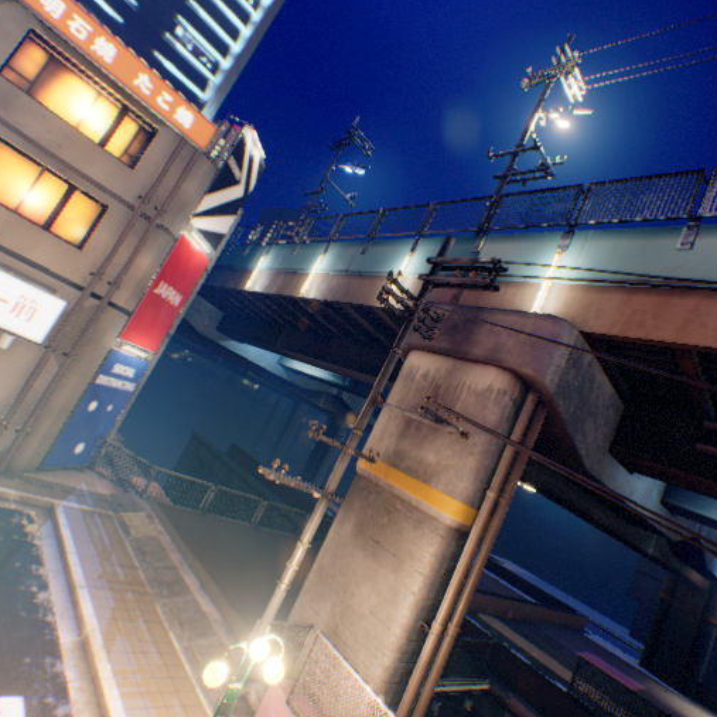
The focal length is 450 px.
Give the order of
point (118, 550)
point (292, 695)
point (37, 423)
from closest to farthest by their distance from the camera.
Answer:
point (292, 695) < point (118, 550) < point (37, 423)

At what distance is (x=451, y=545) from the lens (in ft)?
28.8

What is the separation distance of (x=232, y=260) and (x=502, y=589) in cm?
2939

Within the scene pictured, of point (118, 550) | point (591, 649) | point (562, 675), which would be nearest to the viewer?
point (118, 550)

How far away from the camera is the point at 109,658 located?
819 centimetres

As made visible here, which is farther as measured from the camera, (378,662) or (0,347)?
(0,347)

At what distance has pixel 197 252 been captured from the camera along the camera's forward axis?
17475 mm

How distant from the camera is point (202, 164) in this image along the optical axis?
51.7ft

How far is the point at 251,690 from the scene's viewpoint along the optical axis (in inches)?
345

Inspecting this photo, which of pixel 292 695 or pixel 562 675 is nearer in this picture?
pixel 292 695

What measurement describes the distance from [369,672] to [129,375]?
13.2m

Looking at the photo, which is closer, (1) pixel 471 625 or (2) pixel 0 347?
(2) pixel 0 347

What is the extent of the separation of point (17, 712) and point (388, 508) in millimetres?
6564

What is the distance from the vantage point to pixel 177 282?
56.2ft

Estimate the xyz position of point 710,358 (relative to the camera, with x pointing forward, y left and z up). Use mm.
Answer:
(8282, -6654, 5)

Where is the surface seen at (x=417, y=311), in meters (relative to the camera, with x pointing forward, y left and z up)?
(9.30, -1.25, 0.97)

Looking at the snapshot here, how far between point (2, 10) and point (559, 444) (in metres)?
17.9

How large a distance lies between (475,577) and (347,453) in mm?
3543

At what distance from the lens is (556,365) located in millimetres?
8909

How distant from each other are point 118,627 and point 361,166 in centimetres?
2173

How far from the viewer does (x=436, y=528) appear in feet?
28.9

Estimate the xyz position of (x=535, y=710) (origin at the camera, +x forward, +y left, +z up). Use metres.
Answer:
(13.91, -5.52, -10.93)

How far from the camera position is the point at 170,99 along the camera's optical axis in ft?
48.2
